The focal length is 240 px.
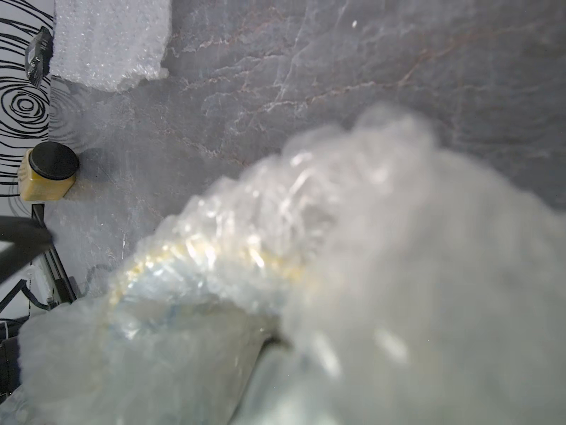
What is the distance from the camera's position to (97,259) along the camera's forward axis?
0.950 ft

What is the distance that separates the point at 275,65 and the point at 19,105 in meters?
0.555

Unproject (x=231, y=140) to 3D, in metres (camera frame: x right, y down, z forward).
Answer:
(-0.030, -0.039, 0.140)

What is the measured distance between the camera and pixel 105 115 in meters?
0.255

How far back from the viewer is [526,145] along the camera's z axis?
0.067 metres

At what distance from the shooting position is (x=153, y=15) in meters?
0.170

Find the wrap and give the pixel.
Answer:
(395, 276)

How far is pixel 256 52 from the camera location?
0.414ft

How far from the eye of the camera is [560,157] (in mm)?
63

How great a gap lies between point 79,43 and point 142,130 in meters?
0.146

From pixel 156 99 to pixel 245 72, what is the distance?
0.099 metres

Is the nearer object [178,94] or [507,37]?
[507,37]

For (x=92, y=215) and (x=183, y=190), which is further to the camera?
(x=92, y=215)

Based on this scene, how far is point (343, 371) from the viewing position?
0.211 feet

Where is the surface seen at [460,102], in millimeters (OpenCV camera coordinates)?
(58, -33, 76)

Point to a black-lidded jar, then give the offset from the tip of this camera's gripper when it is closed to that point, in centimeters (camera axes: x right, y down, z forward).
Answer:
(49, 177), offset (-28.7, -9.0, 19.9)

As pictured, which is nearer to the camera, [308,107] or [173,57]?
[308,107]

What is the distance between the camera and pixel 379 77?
9.0 cm

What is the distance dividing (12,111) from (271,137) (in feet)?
1.848
